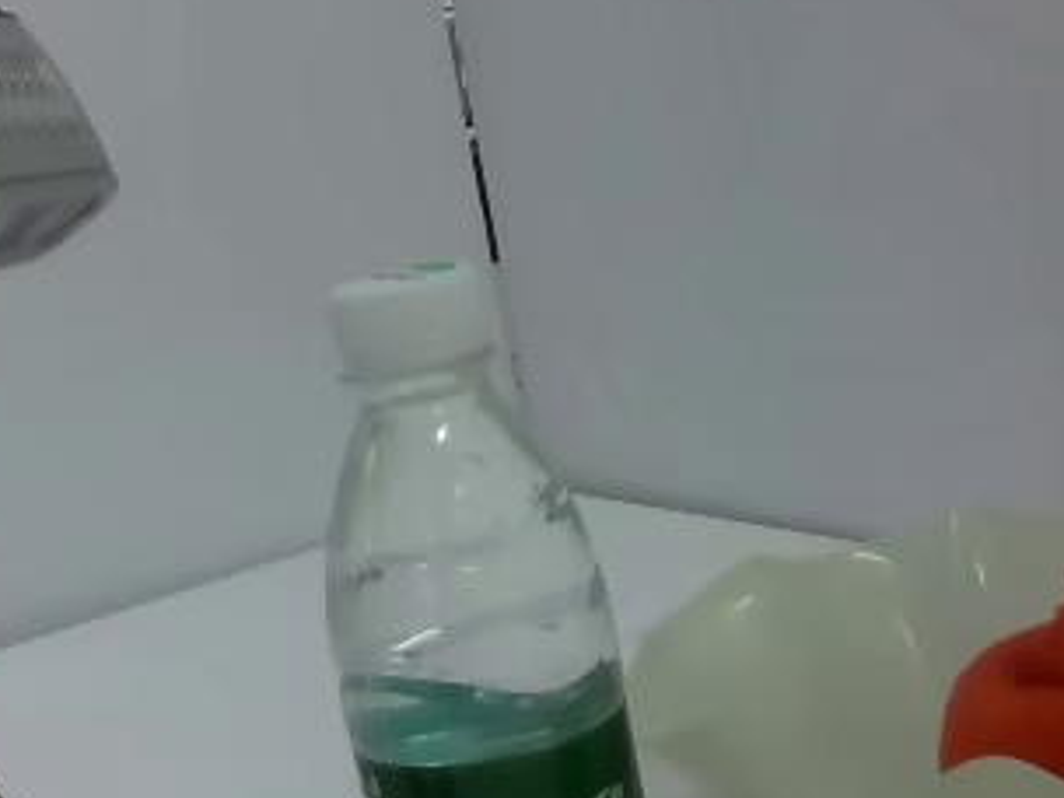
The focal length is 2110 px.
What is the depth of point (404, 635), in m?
0.434
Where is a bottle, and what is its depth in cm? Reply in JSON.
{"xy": [470, 628], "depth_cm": 43.0}
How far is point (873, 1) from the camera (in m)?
0.750
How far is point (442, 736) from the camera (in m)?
0.431
